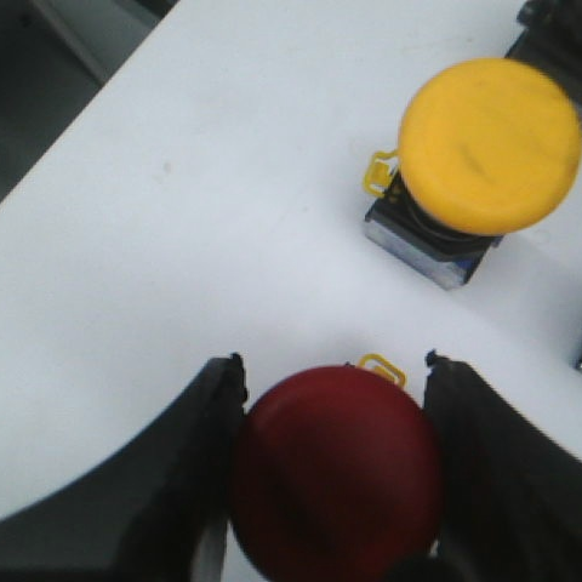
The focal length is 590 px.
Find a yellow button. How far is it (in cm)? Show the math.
Location: (490, 142)
Endpoints: (400, 169), (577, 124)
Size in the image = sqrt((577 - 400)**2 + (169 - 124)**2) = 183 px
Real size ~ 3.8 cm
Distance from the camera = focal length * real size / size in the image = 590 * 3.8 / 183 = 12.3 cm
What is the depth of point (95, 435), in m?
0.184
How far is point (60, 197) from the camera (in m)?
0.197
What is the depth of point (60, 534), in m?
0.063
